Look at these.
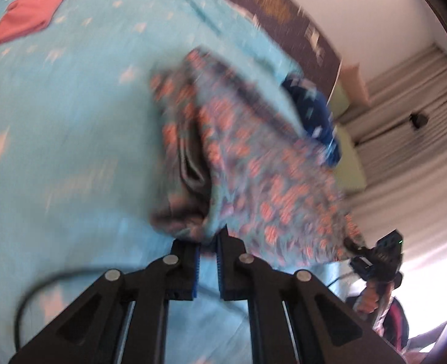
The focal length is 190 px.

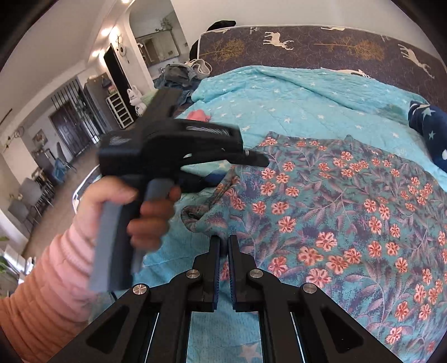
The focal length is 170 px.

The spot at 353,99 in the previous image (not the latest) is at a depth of 117.5 centimeters.
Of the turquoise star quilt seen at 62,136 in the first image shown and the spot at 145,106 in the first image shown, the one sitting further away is the spot at 145,106 in the first image shown.
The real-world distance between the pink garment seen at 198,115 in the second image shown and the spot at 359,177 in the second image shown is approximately 60.9 centimeters.
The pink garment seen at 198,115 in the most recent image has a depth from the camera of 62.6 centimeters.
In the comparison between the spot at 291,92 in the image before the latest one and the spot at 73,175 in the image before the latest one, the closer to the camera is the spot at 73,175 in the image before the latest one.
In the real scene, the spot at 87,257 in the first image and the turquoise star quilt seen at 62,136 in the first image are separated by 8.6 centimeters, point to point.
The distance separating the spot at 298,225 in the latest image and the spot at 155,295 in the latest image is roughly 14.1 centimeters.
